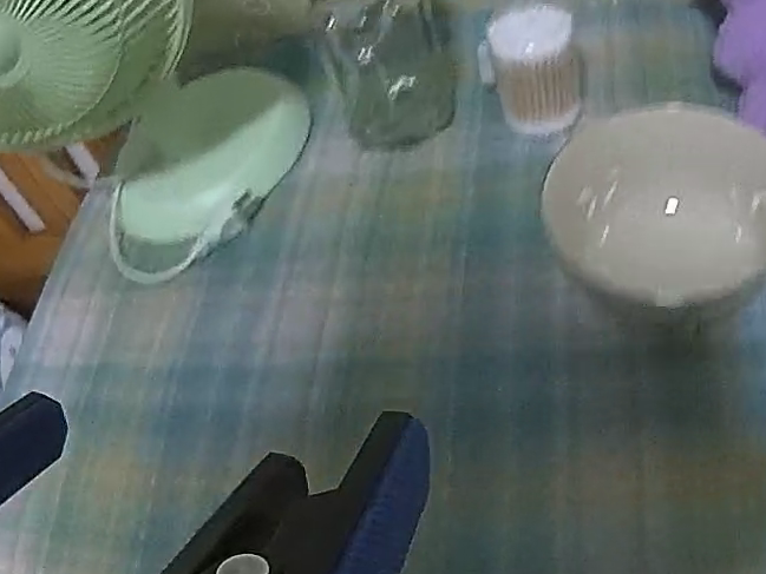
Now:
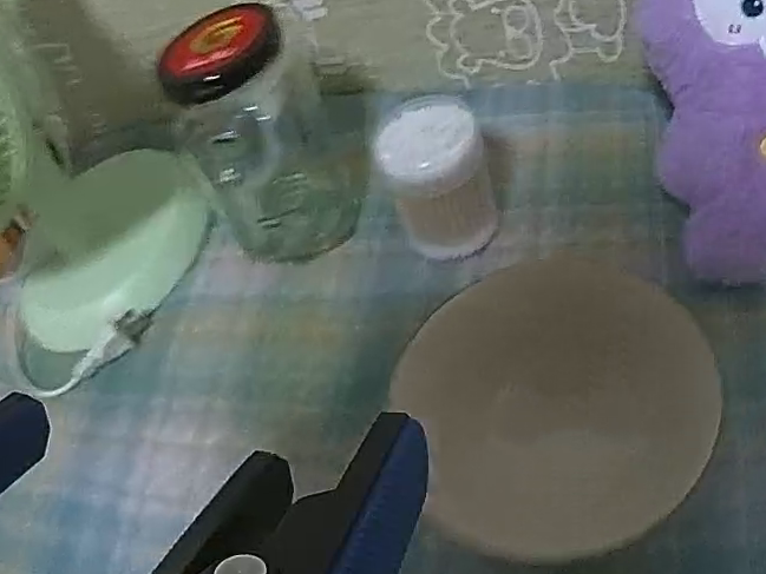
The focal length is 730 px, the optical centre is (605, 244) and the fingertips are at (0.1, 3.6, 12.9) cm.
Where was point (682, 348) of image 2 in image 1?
[764, 159]
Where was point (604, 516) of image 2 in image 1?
[724, 274]
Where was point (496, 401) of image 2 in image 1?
[610, 210]
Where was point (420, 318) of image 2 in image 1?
[527, 179]
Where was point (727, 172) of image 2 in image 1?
out of view
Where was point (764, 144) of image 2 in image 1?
out of view
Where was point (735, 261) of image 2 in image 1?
out of view
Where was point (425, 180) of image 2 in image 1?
[534, 59]
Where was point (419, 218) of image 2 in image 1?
[518, 100]
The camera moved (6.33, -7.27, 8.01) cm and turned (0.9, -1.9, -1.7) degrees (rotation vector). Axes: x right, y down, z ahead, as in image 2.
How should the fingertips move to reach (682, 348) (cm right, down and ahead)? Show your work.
Match in image 1: (764, 159)
Lens distortion: small
With the camera's turn undone = (764, 159) rotated by (-0.9, 1.9, 1.7) degrees = (792, 175)
Disparity in y = 175 - 348 = -173 px
Pixels from centre = 175 - 244 = -69 px
Depth = (focal length * move down - pixels from centre * move ahead) / disparity = (730 * (-7.27) - (-69) * 8.01) / (-173) = (-5307.1 - (-552.69)) / (-173) = -4754.41 / (-173) = 27.5 cm
Right of the camera = (x - centre x) * depth / focal length = (682 - 605) * 27.5 / 730 = 2.9 cm
Down from the camera = (y - centre y) * depth / focal length = (348 - 244) * 27.5 / 730 = 3.9 cm
From the fingertips = (right, down, depth) - fingertips = (2.9, 3.9, 27.5) - (0.1, 3.6, 12.9) = (2.8, 0.3, 14.6) cm
Would closing now pinch that exact spot? no
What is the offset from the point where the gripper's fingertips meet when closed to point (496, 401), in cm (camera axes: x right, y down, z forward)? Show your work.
Match in image 1: (610, 210)
Lens distortion: small
With the camera's turn undone = (610, 210) rotated by (-0.9, 1.9, 1.7) degrees = (635, 222)
Disparity in y = 222 - 401 = -179 px
Pixels from centre = 222 - 244 = -22 px
Depth = (focal length * move down - pixels from centre * move ahead) / disparity = (730 * (-7.27) - (-22) * 8.01) / (-179) = (-5307.1 - (-176.22)) / (-179) = -5130.88 / (-179) = 28.7 cm
Right of the camera: about -4.4 cm
Down from the camera: about 6.3 cm
From the fingertips = (right, down, depth) - fingertips = (-4.4, 6.3, 28.7) - (0.1, 3.6, 12.9) = (-4.5, 2.7, 15.8) cm
Would closing now pinch that exact spot? no
